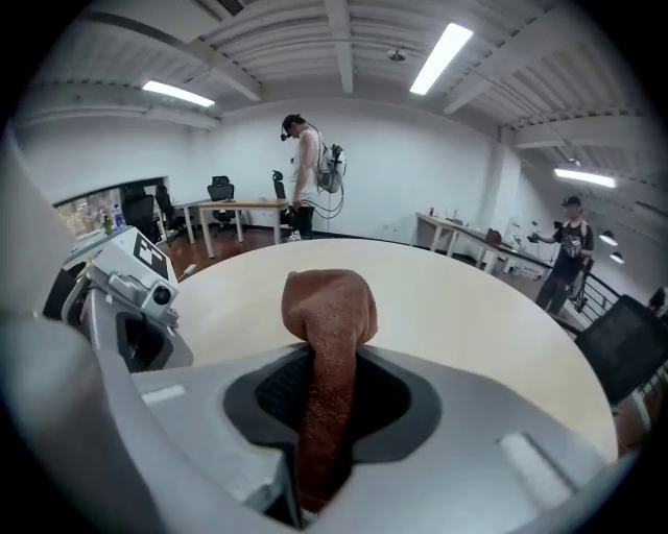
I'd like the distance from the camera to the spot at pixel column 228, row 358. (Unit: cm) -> 15.2 cm from the camera.
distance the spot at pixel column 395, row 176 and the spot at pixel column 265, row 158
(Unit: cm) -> Roughly 258.8 cm.
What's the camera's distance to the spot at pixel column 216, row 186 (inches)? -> Its depth is about 92.1 in.
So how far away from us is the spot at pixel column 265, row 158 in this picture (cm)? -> Around 267.8 cm.
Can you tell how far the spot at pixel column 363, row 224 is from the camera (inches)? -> The depth is 120.7 in.
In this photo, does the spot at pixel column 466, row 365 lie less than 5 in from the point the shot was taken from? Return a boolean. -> False
